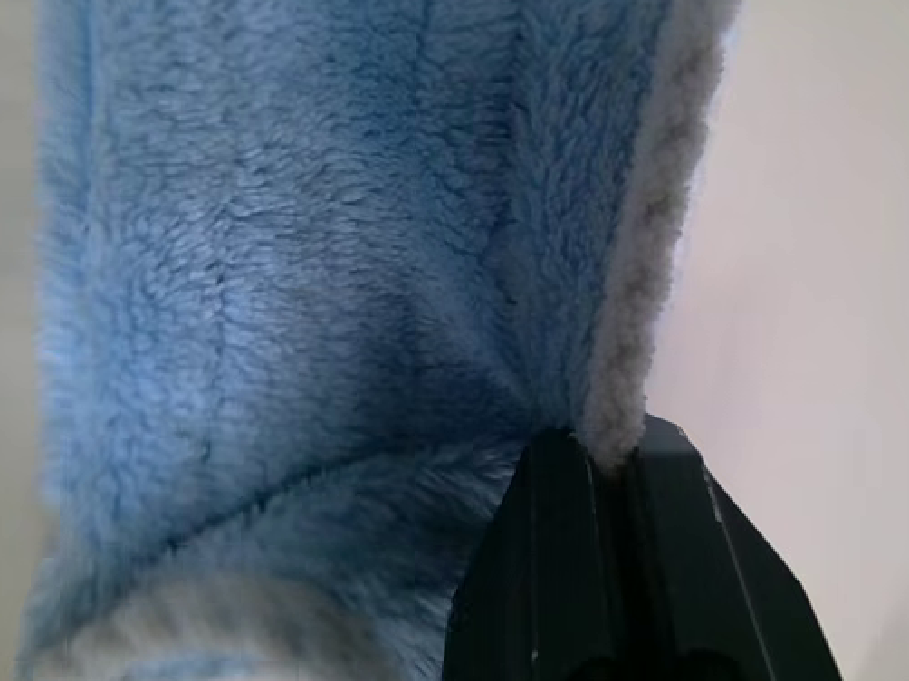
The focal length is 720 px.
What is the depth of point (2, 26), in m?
0.07
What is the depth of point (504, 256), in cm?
9.9
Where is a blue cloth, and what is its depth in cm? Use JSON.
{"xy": [312, 274], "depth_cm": 9.2}
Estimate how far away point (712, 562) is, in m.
0.07
